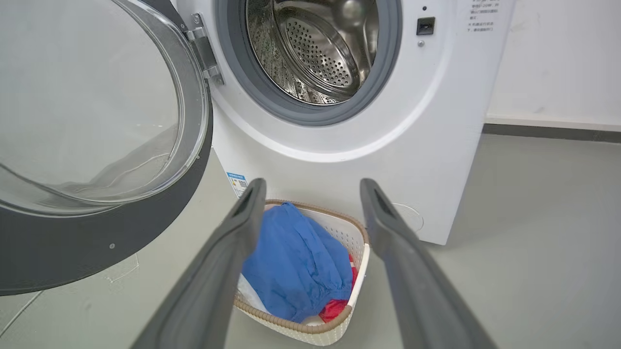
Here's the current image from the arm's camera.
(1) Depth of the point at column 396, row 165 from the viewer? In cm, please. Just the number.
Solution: 46.6
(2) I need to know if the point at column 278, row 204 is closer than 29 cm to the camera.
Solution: no
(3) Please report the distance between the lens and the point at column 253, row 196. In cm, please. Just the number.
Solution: 9.8
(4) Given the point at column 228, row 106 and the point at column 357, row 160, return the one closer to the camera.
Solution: point at column 357, row 160
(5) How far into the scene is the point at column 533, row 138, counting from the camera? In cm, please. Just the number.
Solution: 85.2
